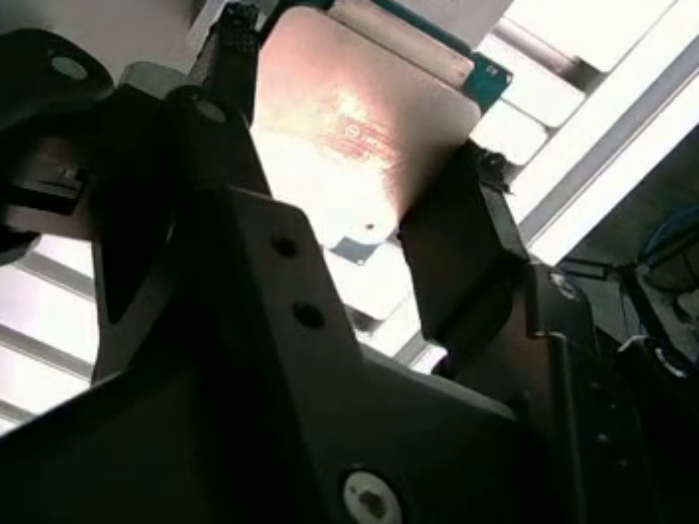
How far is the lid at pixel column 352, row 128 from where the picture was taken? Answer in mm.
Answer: 148
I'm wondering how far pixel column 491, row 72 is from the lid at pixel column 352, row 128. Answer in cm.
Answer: 2.7
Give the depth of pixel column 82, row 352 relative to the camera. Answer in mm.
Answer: 307
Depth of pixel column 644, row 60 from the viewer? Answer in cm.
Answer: 24.0
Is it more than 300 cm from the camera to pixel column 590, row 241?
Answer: no
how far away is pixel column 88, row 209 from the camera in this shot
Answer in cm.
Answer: 11.0
